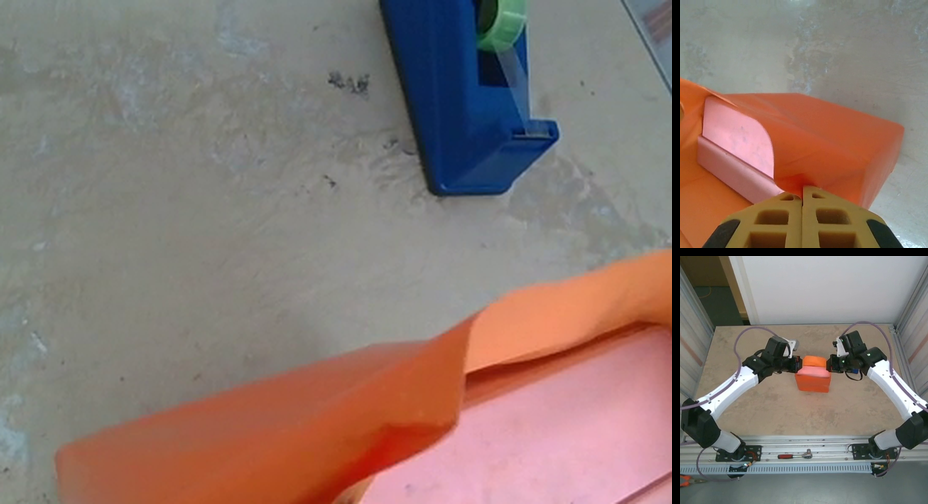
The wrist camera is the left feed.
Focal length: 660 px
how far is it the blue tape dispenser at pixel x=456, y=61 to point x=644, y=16 About 38.3 centimetres, straight-line.
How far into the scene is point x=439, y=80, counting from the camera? It's 40.8 centimetres away.
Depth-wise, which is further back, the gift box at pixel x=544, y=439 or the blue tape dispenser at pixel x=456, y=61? The blue tape dispenser is further away.
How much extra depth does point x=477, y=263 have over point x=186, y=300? by 9.0 centimetres
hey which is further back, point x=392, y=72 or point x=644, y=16 Point x=644, y=16, I'd say.
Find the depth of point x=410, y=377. 9.0 centimetres, roughly.
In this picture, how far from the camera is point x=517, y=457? Roughly 14.1 centimetres.
